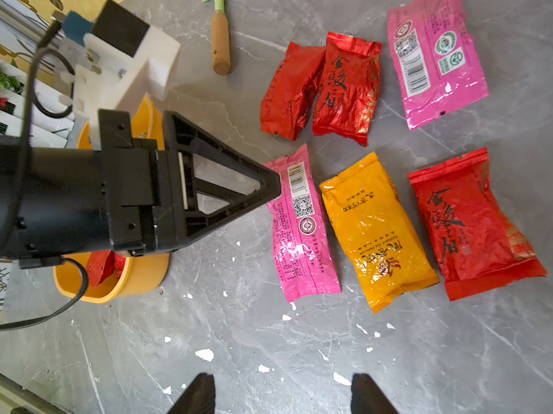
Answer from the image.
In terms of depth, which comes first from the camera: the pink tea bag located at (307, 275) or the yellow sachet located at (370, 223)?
yellow sachet
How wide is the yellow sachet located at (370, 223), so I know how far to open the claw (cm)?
5.3
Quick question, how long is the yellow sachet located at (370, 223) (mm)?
105
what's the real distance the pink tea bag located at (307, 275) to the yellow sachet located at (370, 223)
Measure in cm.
7.2
